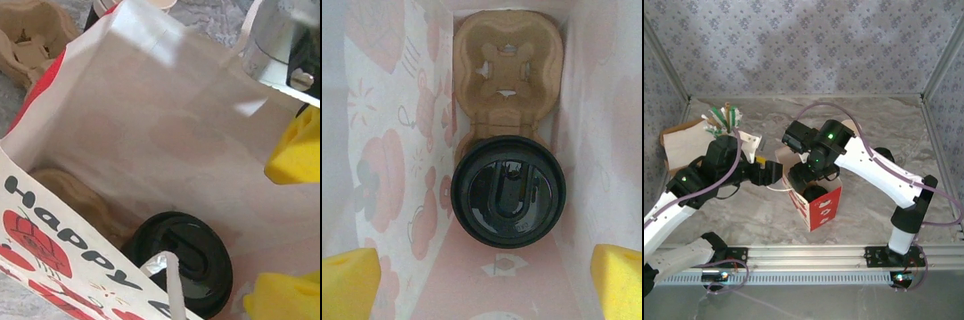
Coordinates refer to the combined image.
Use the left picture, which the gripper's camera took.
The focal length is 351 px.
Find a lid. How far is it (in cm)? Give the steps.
Location: (184, 259)
Endpoints: (144, 223), (230, 293)
Size in pixels = sqrt((230 - 144)^2 + (293 - 223)^2) = 111 px
Real size ≈ 8.5 cm
Depth = focal length * real size / size in pixels = 351 * 8.5 / 111 = 26.9 cm
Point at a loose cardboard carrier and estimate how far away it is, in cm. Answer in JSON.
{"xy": [24, 35], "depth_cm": 43.5}
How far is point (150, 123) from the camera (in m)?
0.260
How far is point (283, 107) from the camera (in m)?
0.198
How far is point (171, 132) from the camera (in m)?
0.256
